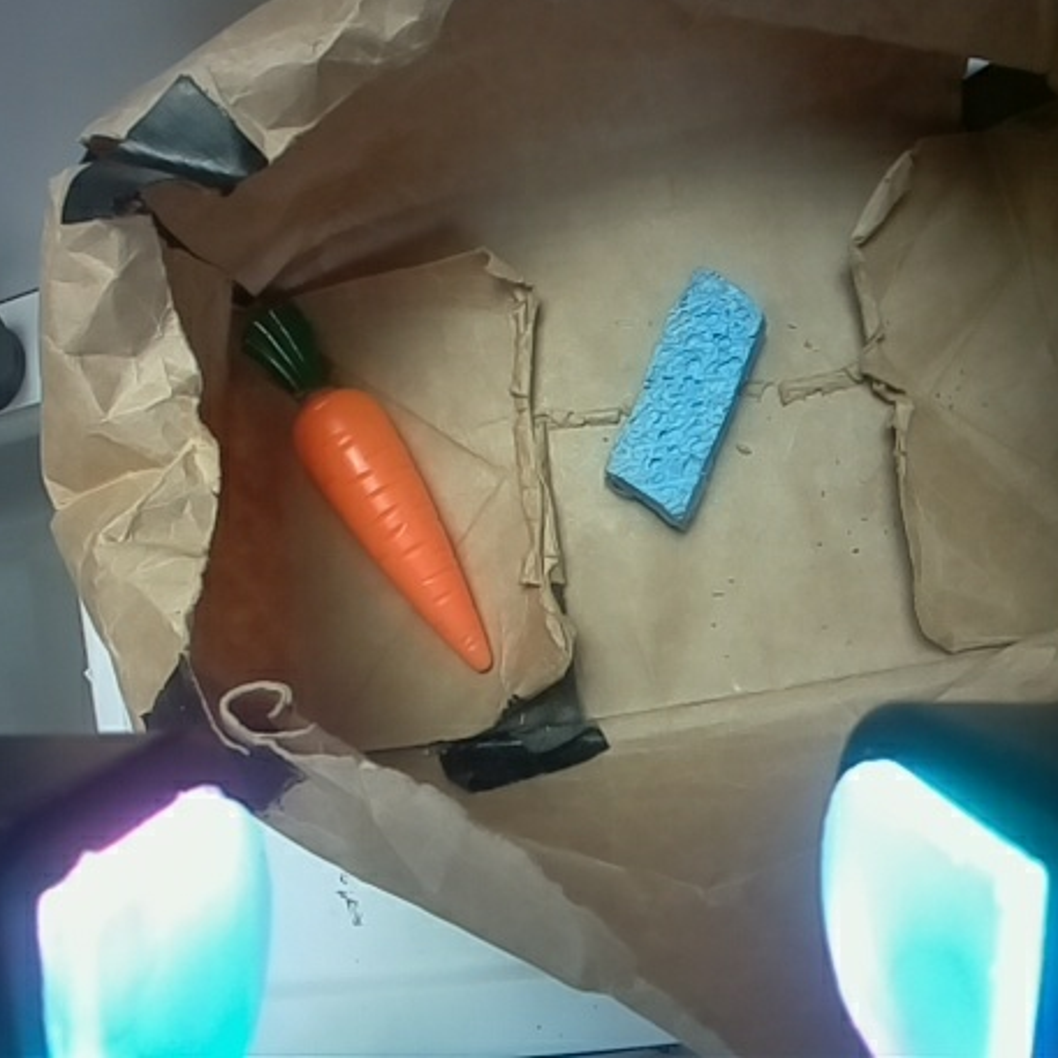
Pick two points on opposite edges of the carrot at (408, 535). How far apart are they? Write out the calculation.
Physical size ~ 12.7 cm
Opposite edges: (262, 316), (492, 661)
Size in the image = sqrt((492 - 262)**2 + (661 - 316)**2) = 415 px
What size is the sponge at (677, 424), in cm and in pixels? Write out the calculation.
Physical size ~ 6.6 cm
Opposite edges: (644, 504), (735, 286)
Size in the image = sqrt((735 - 644)**2 + (504 - 286)**2) = 236 px
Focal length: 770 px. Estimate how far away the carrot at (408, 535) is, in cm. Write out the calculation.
Depth = focal length * physical size / size in the image = 770 * 12.7 / 415 = 23.6 cm
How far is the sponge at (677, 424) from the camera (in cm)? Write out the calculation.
Depth = focal length * physical size / size in the image = 770 * 6.6 / 236 = 21.5 cm
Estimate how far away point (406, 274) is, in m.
0.241
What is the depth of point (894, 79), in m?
0.214
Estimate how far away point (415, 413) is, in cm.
24.3
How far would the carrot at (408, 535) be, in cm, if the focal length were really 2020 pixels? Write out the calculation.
Depth = focal length * physical size / size in the image = 2020 * 12.7 / 415 = 61.8 cm
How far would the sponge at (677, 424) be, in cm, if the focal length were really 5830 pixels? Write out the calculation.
Depth = focal length * physical size / size in the image = 5830 * 6.6 / 236 = 163.0 cm
